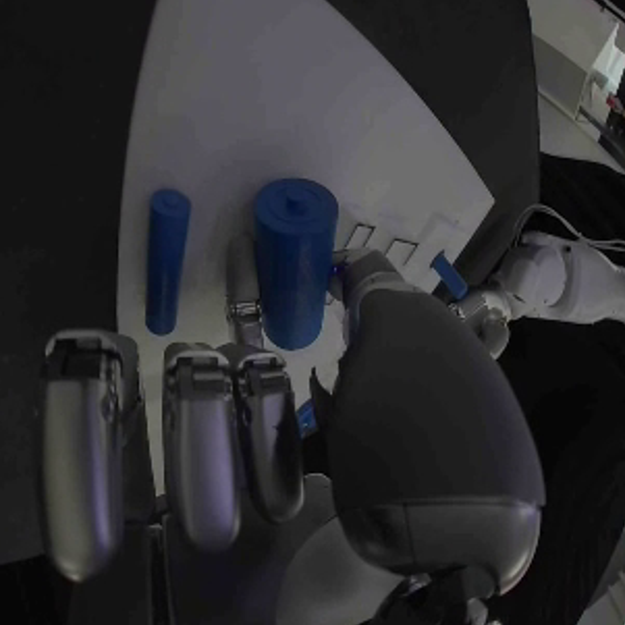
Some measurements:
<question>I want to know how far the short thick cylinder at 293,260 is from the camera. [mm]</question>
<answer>110 millimetres</answer>
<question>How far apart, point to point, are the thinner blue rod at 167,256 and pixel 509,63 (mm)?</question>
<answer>267 millimetres</answer>
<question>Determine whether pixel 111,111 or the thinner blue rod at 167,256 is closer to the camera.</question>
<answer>pixel 111,111</answer>
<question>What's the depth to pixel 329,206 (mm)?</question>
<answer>112 millimetres</answer>
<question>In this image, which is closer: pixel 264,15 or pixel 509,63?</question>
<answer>pixel 264,15</answer>
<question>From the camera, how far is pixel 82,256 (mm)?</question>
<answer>84 millimetres</answer>
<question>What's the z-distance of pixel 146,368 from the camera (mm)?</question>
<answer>138 millimetres</answer>
